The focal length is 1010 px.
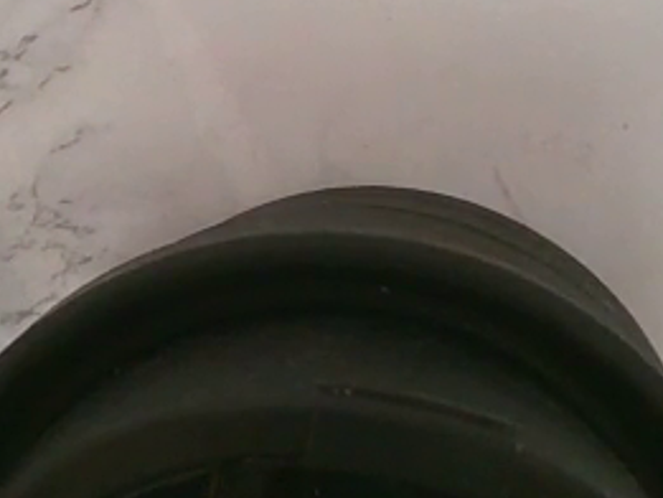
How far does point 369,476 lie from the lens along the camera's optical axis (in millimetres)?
77

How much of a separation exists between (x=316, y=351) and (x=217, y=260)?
15 mm

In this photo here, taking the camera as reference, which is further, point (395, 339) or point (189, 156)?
point (189, 156)

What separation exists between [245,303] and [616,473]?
36 mm

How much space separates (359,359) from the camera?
0.084 m

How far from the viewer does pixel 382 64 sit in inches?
5.31

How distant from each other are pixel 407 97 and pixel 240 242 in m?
0.049

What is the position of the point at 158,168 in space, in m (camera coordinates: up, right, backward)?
(0.011, -0.024, -0.141)

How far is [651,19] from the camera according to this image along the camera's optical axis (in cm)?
12.9

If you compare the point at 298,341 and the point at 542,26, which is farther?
the point at 542,26

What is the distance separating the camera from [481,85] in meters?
0.133

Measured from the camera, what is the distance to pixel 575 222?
0.442 ft

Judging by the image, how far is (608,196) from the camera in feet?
0.437

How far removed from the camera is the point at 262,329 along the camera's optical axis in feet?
0.301

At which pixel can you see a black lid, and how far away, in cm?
(316,494), 8.0 cm

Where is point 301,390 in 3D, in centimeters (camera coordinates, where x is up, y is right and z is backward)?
(-1.1, -0.2, -7.8)

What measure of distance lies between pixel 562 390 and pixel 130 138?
0.245 ft
